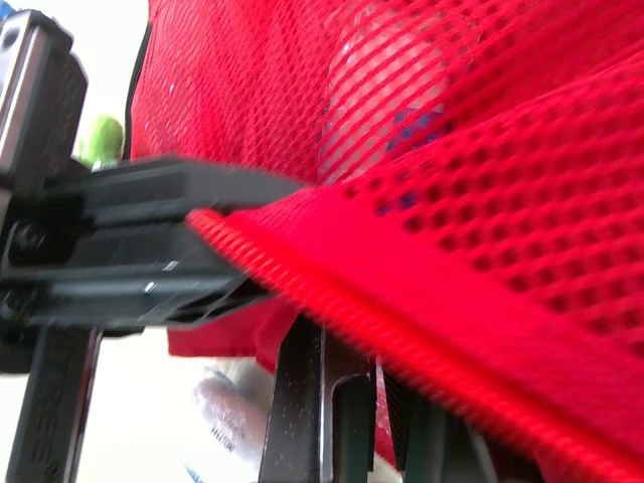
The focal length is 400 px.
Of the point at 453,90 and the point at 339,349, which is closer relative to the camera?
the point at 339,349

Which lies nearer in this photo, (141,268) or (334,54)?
(141,268)

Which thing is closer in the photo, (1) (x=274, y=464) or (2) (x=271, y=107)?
(1) (x=274, y=464)

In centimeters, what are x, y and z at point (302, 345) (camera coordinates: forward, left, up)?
(6.4, 0.3, -1.7)

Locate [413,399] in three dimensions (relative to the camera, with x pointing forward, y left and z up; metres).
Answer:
(0.062, -0.014, -0.025)

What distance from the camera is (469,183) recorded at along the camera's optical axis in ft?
0.215

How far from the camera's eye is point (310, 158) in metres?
0.131

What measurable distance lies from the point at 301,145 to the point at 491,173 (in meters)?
0.080

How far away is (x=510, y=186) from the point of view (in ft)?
0.214

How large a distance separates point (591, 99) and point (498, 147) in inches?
0.69

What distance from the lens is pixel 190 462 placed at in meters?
0.164

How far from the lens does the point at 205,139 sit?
0.559 feet

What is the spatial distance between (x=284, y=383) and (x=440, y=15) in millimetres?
97

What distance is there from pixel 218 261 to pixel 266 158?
0.089 metres

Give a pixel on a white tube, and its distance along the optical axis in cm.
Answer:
[387, 71], 11.2 cm

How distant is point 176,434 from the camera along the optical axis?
0.175 meters

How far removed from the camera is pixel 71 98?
0.097m

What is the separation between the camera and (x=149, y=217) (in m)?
0.073
